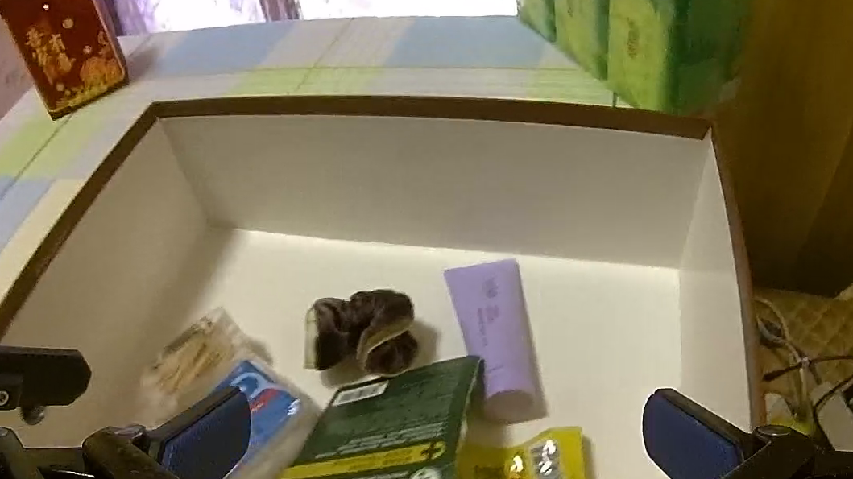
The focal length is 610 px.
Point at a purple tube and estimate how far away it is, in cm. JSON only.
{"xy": [486, 293], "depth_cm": 34.9}
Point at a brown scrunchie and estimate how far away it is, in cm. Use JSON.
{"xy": [366, 325], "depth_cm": 32.4}
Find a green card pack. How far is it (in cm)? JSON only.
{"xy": [378, 460], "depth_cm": 25.2}
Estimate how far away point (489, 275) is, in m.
0.364
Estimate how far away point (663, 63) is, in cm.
42.2
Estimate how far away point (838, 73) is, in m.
0.577
